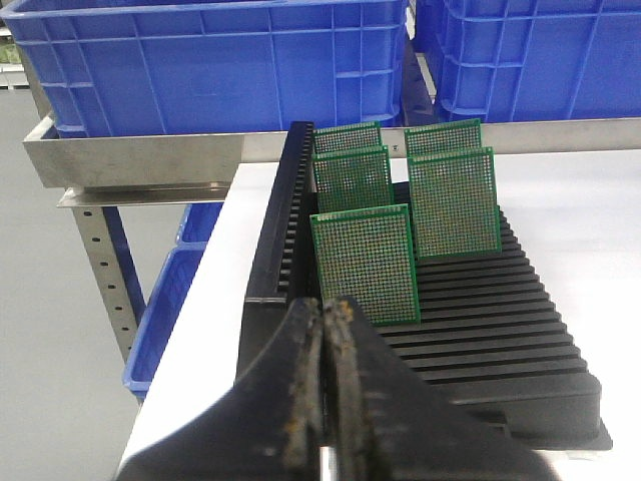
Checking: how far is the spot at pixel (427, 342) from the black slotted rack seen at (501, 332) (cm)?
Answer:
4.3
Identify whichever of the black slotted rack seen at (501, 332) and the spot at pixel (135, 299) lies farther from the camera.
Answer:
spot at pixel (135, 299)
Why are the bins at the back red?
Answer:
They're not red; they're blue.
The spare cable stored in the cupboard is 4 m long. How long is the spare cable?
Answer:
4 m
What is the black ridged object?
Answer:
It is a slotted rack holding upright green panels.
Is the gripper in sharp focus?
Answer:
No, the dark gripper at the bottom of the photo looks blurry.
